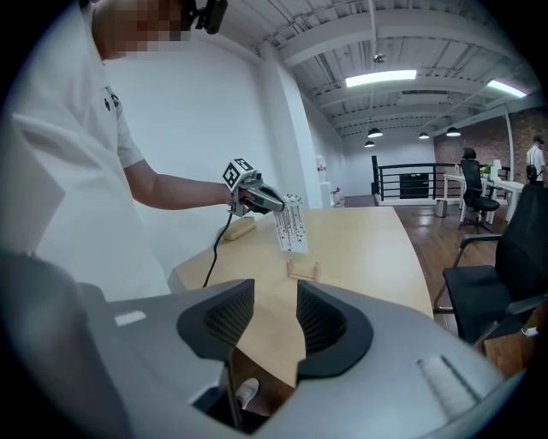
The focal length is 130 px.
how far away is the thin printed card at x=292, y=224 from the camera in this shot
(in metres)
0.326 metres.
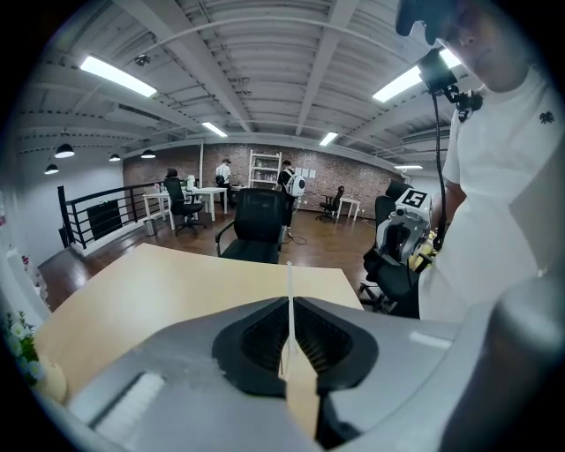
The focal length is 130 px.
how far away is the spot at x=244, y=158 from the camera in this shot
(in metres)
3.914 metres.
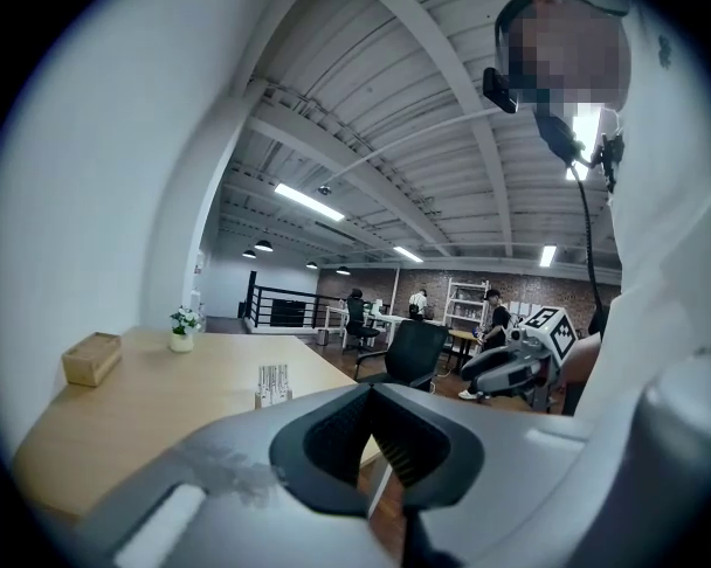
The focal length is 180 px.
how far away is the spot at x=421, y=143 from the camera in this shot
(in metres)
1.640 metres.
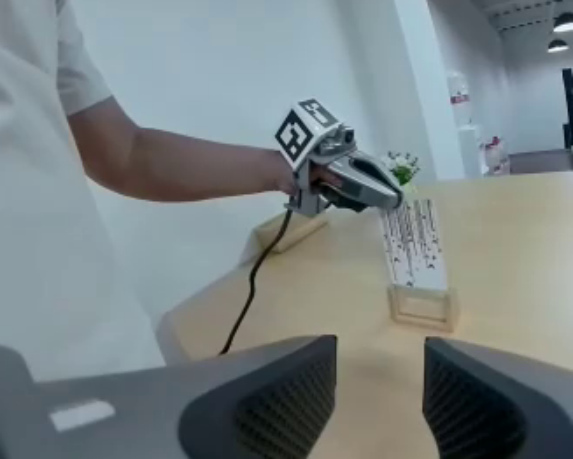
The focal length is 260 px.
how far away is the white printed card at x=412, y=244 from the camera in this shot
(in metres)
0.314 metres.
